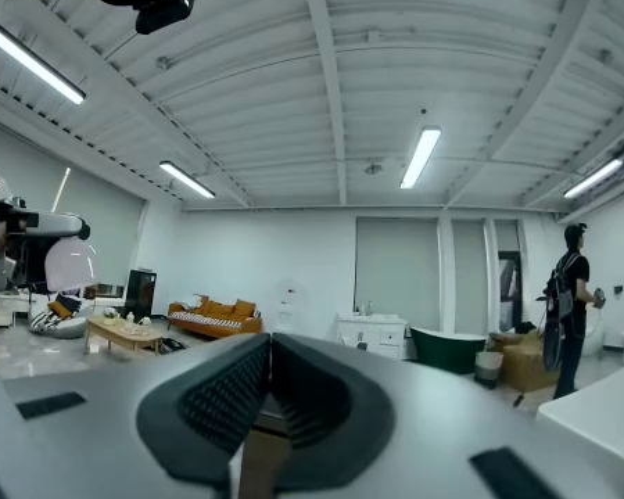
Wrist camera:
sensor-to-point at <140, 355> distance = 1.9 m
farther one between the point at <151, 313> and the point at <194, 137> = the point at <151, 313>
camera distance difference the point at <250, 234> vs the point at <187, 119> = 2.3 m
